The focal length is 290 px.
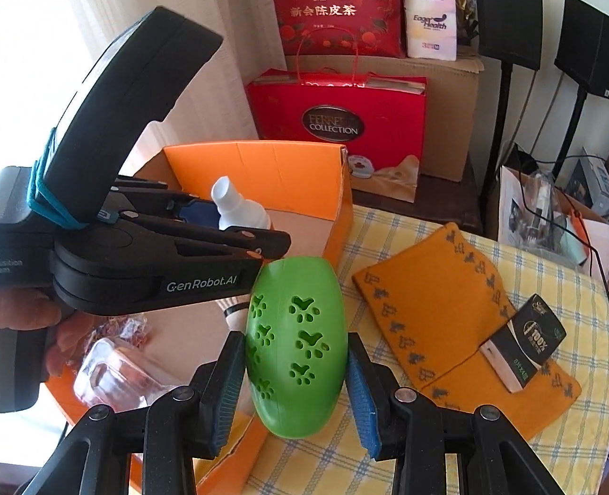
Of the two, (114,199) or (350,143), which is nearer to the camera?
(114,199)

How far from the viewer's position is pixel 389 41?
39.8cm

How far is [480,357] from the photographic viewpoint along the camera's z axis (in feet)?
0.65

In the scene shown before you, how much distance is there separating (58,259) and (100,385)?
13.8cm

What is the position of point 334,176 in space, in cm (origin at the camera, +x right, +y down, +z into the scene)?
(2.8, -6.7, 26.8)

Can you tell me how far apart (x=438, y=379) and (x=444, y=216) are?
0.41 m

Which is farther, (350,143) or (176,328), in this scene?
(350,143)

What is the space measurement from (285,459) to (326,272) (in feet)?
0.56

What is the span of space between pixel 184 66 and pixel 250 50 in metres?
0.53

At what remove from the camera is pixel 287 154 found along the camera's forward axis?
27.1 centimetres

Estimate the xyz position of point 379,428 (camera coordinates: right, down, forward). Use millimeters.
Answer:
(21, 48, 65)

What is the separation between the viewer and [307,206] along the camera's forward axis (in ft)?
1.03

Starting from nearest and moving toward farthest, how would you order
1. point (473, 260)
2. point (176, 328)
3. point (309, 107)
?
1. point (473, 260)
2. point (176, 328)
3. point (309, 107)

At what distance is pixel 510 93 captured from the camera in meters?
0.57

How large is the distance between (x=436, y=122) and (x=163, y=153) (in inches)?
18.88

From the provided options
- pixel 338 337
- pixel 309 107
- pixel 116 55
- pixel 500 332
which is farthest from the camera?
pixel 309 107

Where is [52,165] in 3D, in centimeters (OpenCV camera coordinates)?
(-7.2, -2.5, 5.8)

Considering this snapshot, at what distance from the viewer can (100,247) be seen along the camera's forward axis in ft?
0.24

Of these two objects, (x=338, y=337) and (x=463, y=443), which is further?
(x=338, y=337)

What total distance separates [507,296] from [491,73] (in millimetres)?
672

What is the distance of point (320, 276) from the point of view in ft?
0.37

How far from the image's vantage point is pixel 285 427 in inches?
3.74

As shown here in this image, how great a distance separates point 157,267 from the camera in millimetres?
83
